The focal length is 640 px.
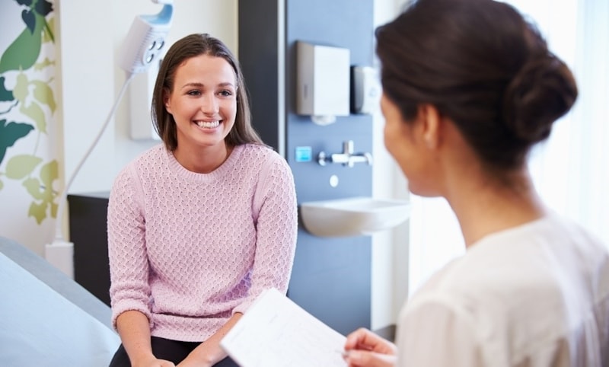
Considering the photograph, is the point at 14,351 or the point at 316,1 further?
the point at 316,1

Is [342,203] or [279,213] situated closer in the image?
[279,213]

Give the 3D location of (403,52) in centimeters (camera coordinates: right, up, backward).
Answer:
(11, 14, -69)

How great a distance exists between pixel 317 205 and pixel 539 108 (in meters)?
1.99

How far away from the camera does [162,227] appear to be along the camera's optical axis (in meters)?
1.45

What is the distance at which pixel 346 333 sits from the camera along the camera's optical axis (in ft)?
9.71

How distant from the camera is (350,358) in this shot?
0.91m

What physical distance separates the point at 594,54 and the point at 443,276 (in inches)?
83.9

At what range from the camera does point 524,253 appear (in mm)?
632

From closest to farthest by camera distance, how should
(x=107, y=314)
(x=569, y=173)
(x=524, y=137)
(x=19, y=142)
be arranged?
1. (x=524, y=137)
2. (x=107, y=314)
3. (x=19, y=142)
4. (x=569, y=173)

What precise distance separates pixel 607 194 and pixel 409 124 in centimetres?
203

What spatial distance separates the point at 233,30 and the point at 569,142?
147 cm

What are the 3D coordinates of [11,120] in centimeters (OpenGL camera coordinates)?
(-98, 21, -213)

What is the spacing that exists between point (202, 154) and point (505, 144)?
92 centimetres

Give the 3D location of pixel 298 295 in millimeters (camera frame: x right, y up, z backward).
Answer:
(-24, -469, -2672)

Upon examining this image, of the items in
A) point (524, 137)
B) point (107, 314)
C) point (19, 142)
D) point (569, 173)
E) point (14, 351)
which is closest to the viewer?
point (524, 137)

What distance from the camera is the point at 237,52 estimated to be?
2785 millimetres

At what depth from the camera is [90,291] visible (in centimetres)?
226

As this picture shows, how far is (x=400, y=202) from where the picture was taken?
111 inches

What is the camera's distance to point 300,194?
2.68 meters

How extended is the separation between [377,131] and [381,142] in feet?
0.24

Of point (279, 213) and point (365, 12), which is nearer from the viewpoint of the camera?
point (279, 213)

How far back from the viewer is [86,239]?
2.21 meters
